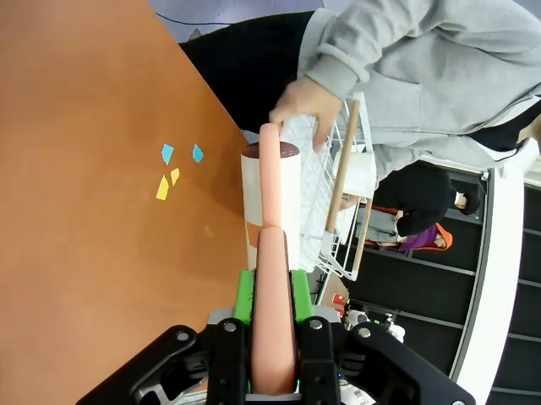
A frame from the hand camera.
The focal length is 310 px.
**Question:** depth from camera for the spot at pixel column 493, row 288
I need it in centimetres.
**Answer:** Maybe 378.3 centimetres.

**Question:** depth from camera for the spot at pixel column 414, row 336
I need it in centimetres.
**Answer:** Maybe 407.6 centimetres.

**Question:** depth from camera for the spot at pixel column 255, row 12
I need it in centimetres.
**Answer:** Maybe 176.3 centimetres.

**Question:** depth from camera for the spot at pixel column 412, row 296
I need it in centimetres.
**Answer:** Maybe 432.6 centimetres.

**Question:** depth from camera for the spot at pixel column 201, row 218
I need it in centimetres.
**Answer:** Maybe 56.5 centimetres.

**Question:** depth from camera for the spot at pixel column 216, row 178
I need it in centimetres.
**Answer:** Maybe 58.0 centimetres.

